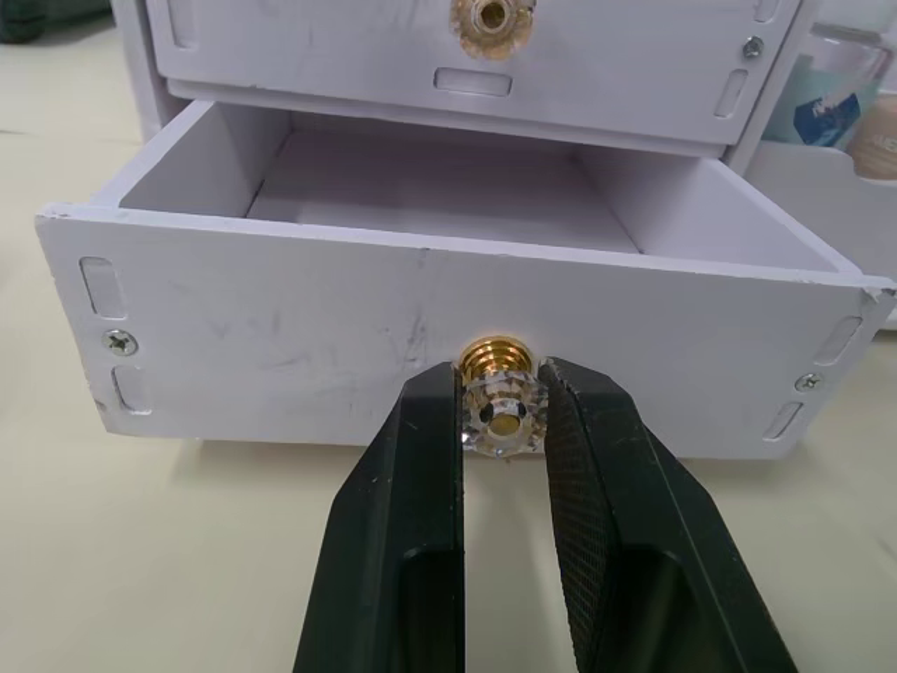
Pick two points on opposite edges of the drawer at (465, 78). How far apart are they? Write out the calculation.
Actual size ~ 15.0 cm
Edges: (167, 78), (765, 78)
Apparent size = 765 - 167 = 598 px
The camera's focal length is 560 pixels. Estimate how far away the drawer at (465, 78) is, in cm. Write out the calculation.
Distance from the camera = focal length * actual size / apparent size = 560 * 15.0 / 598 = 14.0 cm
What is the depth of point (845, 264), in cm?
10.4
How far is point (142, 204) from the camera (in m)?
0.099
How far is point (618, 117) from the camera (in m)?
0.144
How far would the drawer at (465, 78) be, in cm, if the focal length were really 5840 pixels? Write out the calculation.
Distance from the camera = focal length * actual size / apparent size = 5840 * 15.0 / 598 = 146.5 cm
